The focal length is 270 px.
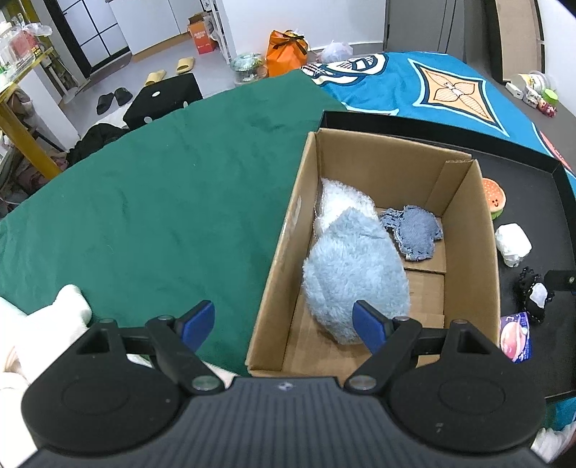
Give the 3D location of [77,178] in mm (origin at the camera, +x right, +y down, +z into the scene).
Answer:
(-410, -122, 405)

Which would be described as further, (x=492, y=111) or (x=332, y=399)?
(x=492, y=111)

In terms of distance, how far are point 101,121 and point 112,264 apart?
62.68 inches

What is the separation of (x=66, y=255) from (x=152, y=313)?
222 mm

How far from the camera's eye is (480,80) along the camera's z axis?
38.3 centimetres

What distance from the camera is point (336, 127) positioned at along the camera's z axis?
35.9cm

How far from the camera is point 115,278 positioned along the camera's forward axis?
296 millimetres

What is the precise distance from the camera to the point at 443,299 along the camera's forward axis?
0.725ft

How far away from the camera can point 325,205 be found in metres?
0.249

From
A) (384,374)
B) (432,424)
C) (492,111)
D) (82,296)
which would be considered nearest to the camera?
(432,424)

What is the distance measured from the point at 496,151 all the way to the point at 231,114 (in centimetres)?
43.0

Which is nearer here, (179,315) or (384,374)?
(384,374)

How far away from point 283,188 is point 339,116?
137mm

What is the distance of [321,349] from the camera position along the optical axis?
0.718 feet

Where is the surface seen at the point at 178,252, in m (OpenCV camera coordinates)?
(-0.126, 0.015, 0.301)

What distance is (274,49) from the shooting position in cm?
104.6

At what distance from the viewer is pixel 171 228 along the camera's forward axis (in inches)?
12.55

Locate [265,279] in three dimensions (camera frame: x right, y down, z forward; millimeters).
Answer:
(-19, 40, 270)

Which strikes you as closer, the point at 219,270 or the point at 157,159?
the point at 219,270

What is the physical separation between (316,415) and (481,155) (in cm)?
41.5

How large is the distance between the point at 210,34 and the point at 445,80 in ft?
5.647

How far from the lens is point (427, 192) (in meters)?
0.238

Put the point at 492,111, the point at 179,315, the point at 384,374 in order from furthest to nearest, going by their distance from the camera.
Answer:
the point at 492,111 > the point at 179,315 > the point at 384,374
